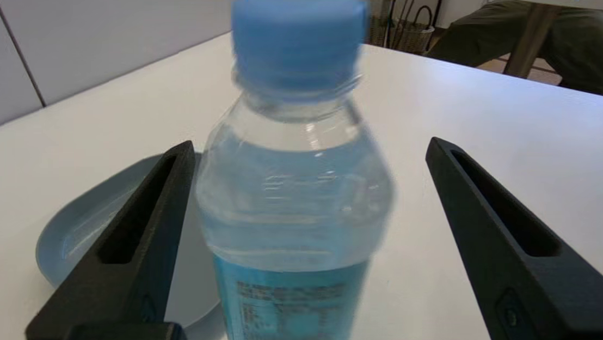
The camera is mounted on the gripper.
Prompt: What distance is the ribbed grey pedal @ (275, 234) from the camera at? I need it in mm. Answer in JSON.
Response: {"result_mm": null}

